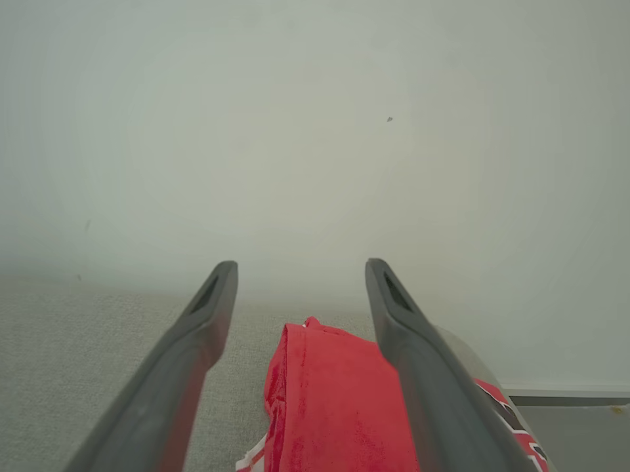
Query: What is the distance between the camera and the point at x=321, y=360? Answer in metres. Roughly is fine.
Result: 0.26 metres.
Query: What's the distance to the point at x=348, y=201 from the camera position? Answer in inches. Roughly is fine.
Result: 17 inches.
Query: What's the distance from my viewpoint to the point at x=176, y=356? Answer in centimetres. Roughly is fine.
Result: 7 centimetres.
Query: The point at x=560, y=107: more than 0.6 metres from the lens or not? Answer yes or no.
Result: No.
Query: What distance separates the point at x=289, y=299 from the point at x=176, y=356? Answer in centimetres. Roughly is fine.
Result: 43 centimetres.
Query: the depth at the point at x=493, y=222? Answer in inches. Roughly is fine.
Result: 18 inches.
